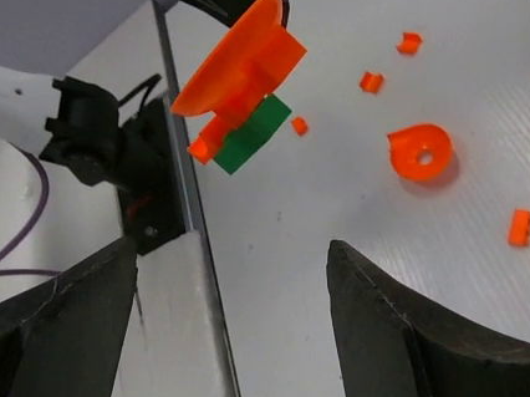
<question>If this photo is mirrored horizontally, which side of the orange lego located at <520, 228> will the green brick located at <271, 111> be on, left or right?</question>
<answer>right</answer>
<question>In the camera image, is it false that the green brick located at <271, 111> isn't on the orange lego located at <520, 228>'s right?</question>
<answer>no</answer>
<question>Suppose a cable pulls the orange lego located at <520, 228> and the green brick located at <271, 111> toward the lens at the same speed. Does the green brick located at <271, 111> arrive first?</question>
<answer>yes</answer>
